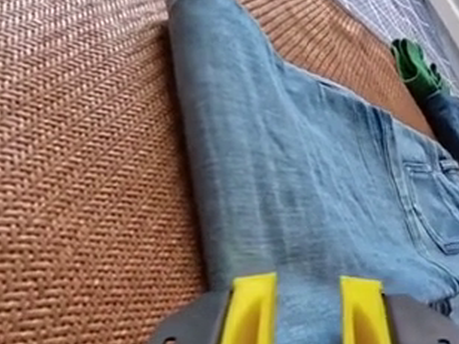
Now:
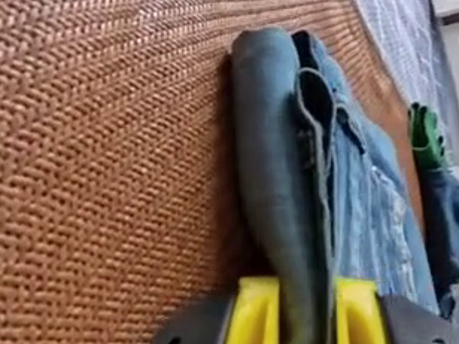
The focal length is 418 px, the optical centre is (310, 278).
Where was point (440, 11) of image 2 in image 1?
out of view
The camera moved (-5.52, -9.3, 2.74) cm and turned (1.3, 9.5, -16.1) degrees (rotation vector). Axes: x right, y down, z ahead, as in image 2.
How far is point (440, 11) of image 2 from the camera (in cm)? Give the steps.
Match in image 1: out of view, so can't triangulate
Estimated depth ~ 212.8 cm
